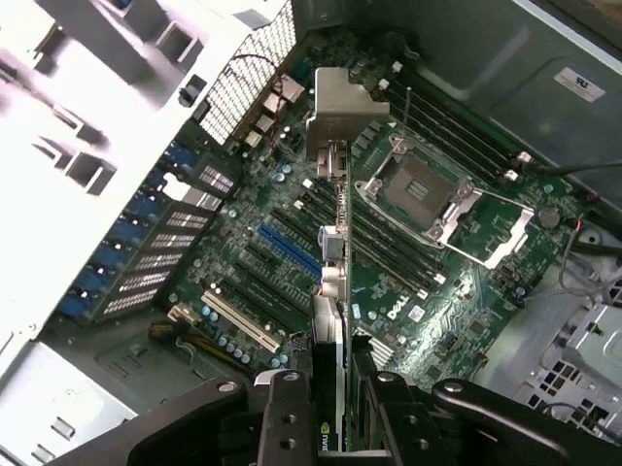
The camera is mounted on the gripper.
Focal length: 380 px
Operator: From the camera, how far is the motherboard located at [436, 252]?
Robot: 36.1 cm
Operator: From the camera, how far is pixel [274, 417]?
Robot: 8.5 cm
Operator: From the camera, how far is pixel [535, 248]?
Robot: 35.9 cm
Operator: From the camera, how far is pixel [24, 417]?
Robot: 23.0 cm
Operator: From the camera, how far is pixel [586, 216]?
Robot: 37.1 cm
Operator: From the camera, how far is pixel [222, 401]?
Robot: 9.4 cm
